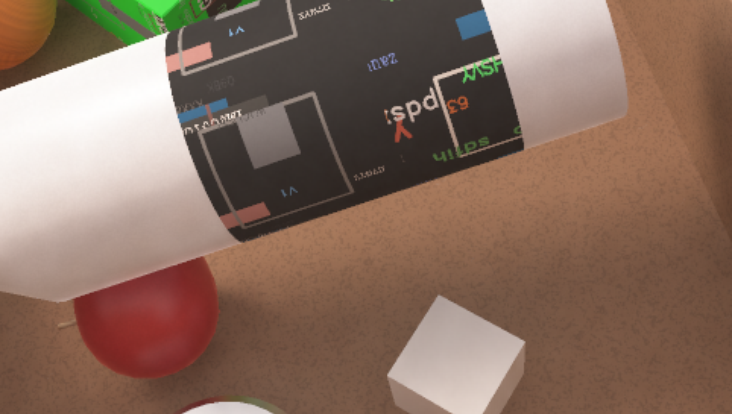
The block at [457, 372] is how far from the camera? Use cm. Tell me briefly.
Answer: Roughly 46.0 cm.
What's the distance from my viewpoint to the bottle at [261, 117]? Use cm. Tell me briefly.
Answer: 39.3 cm, roughly.
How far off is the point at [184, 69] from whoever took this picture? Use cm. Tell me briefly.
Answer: Maybe 40.1 cm.
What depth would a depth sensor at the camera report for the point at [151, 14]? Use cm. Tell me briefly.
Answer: Around 53.3 cm.
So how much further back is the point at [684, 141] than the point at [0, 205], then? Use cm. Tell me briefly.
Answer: 14.2 cm more distance.
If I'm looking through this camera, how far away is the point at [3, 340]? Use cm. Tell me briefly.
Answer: 53.4 cm or so.
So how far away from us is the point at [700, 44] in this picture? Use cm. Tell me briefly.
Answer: 48.3 cm, roughly.
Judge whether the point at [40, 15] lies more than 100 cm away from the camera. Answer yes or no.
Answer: no
